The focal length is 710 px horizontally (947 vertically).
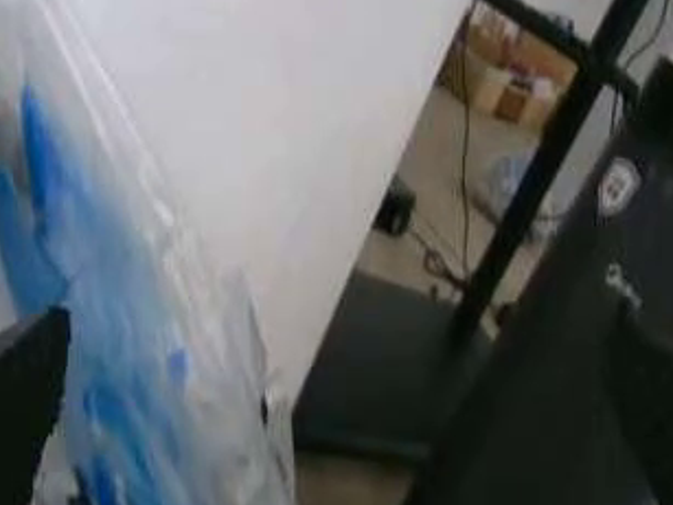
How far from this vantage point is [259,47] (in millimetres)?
509

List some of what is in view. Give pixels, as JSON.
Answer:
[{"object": "bag", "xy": [93, 464]}]

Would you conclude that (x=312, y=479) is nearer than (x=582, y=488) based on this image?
No

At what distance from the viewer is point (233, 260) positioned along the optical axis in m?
0.591

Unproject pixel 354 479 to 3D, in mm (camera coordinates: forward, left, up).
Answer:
(1155, -30, -280)

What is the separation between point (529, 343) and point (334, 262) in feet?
0.728

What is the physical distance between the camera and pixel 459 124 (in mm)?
3215

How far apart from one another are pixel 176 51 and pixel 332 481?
0.768m

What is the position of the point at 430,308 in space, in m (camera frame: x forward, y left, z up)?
(1.613, -0.210, -0.097)

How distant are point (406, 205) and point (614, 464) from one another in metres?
1.331

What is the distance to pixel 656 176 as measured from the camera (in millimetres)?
702

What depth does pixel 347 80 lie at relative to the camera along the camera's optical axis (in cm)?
59.5

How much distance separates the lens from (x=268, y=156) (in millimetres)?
568

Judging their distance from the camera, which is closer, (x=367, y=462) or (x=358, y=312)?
(x=367, y=462)

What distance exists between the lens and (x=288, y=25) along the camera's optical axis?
51.8 cm

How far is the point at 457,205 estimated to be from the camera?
2.440m

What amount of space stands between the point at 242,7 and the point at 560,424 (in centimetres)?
46.0
